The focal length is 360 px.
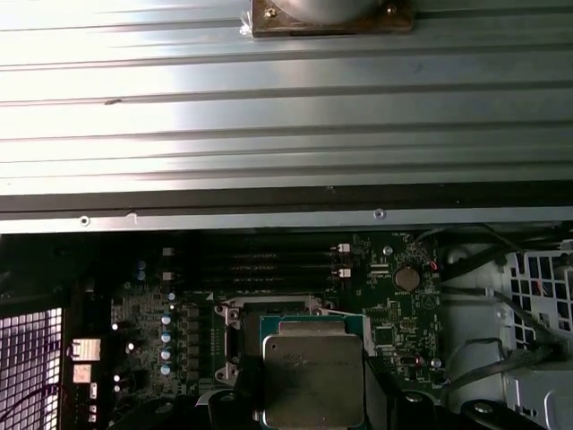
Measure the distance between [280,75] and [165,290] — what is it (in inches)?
9.08

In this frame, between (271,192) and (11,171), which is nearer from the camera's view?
(271,192)

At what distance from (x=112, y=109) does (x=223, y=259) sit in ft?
0.634

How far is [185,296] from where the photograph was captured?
30.8 centimetres

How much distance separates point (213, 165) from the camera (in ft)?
1.127

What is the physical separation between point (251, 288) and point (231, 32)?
257 millimetres

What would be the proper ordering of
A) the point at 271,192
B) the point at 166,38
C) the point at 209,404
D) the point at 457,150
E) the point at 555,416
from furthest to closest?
the point at 166,38 > the point at 457,150 > the point at 555,416 > the point at 271,192 > the point at 209,404

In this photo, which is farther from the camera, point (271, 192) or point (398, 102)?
point (398, 102)

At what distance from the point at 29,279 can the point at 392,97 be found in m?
0.331

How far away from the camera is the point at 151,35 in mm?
361

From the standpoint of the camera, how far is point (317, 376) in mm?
139

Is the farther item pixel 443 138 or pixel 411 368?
pixel 443 138

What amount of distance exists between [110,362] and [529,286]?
351 mm

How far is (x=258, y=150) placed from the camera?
344mm

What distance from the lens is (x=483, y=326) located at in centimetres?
30.9

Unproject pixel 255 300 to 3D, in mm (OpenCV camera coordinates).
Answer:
(-27, 69, 305)

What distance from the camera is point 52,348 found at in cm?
26.3

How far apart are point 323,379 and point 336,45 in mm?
321

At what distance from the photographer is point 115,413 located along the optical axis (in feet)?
0.947

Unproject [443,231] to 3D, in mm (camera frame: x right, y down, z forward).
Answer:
(142, 11, 320)

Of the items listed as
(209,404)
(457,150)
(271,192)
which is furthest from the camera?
(457,150)

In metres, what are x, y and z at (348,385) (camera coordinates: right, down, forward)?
(0.024, 0.065, 0.138)

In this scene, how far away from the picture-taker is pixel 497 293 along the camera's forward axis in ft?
1.013
